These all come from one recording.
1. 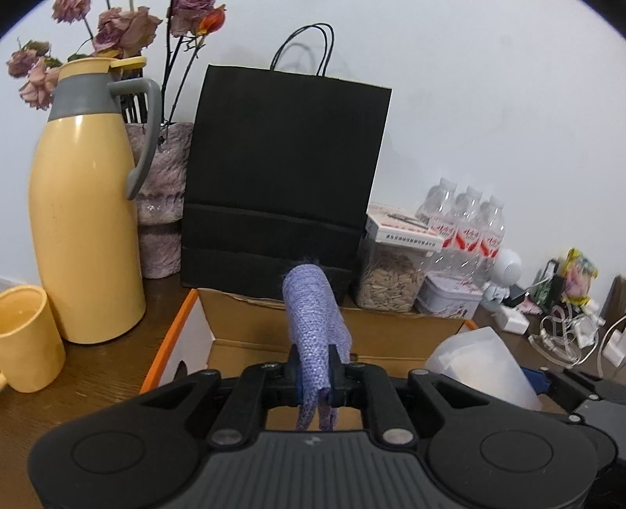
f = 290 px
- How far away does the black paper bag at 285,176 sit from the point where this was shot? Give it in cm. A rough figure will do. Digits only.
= 36
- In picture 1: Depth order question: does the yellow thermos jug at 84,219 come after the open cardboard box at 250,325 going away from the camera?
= No.
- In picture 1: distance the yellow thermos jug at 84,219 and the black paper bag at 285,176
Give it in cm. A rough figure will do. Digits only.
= 25
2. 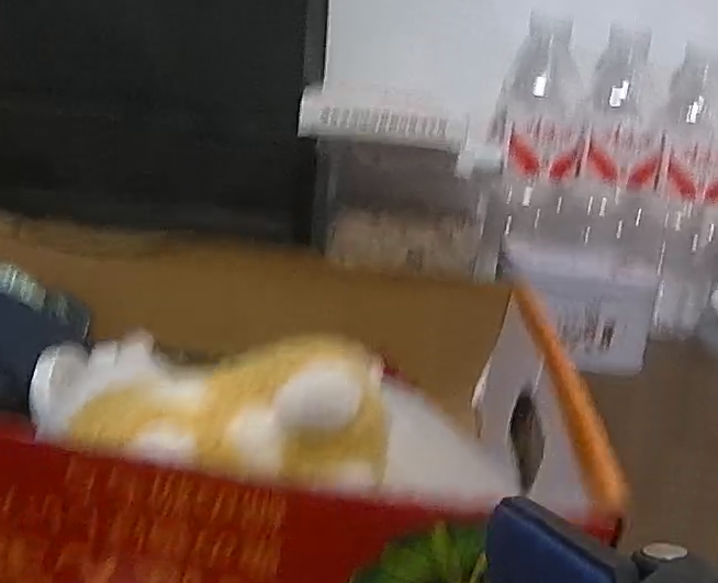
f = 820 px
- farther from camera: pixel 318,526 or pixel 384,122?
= pixel 384,122
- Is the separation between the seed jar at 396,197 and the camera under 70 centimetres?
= Yes.
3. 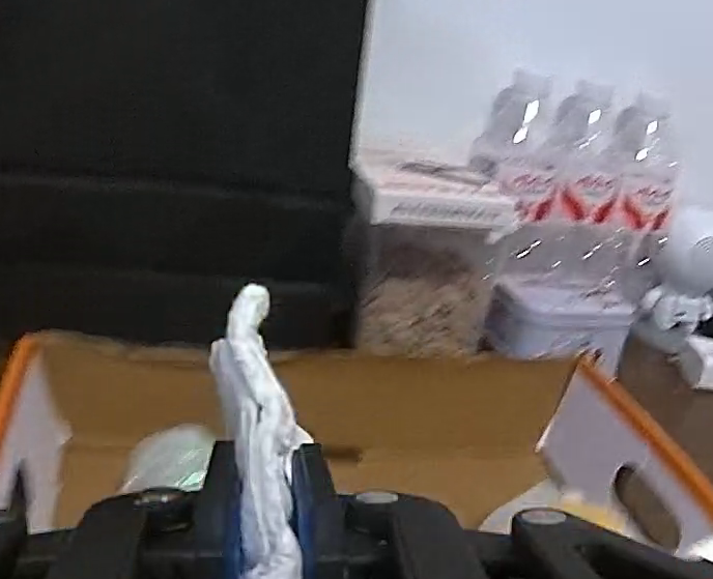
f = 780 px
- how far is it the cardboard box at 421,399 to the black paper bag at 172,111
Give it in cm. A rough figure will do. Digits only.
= 24
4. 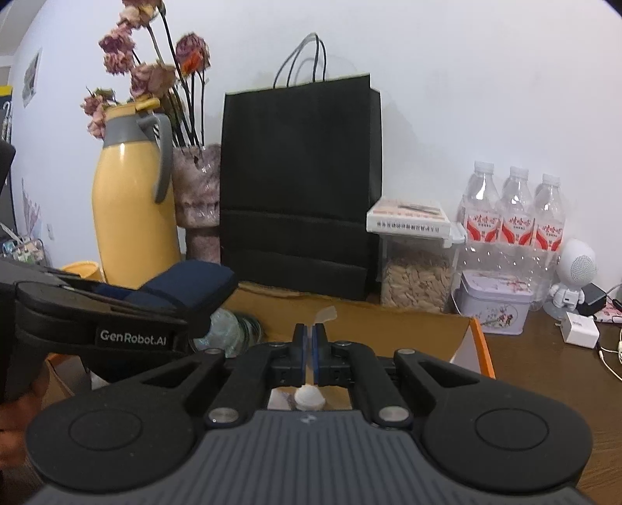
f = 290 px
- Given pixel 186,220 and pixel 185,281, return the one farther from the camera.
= pixel 186,220
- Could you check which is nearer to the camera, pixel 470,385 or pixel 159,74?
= pixel 470,385
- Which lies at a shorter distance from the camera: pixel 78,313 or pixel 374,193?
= pixel 78,313
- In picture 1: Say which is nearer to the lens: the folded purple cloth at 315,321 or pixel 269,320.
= folded purple cloth at 315,321
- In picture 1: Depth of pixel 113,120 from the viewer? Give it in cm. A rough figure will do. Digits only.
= 21
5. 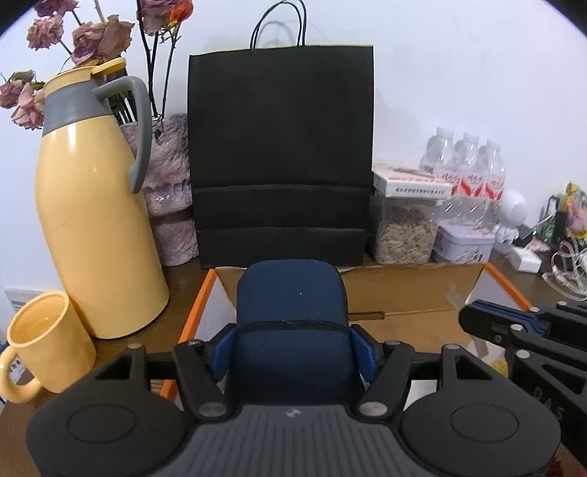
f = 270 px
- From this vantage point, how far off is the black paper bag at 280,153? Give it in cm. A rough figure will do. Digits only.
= 34
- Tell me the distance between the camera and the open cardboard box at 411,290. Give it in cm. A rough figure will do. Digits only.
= 30
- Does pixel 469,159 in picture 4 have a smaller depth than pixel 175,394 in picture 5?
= No.
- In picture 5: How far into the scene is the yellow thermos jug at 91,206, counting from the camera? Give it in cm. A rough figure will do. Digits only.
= 21
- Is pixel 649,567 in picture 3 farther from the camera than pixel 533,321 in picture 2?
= No.
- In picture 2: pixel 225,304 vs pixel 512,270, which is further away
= pixel 512,270
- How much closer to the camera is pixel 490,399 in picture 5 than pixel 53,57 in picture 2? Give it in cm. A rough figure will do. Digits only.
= 47
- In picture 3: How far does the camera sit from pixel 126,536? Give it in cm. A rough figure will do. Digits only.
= 9
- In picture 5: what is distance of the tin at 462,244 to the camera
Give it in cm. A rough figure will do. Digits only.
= 38
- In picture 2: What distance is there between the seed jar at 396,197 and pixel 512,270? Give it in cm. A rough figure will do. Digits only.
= 9
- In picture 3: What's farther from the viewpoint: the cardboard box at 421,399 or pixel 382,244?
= pixel 382,244
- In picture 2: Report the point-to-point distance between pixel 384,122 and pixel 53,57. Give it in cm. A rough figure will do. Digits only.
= 24
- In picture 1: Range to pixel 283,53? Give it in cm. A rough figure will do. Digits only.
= 36
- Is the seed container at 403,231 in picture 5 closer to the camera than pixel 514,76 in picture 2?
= Yes.
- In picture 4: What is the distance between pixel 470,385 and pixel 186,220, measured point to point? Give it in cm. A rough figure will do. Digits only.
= 50
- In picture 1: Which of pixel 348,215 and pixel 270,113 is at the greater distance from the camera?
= pixel 348,215
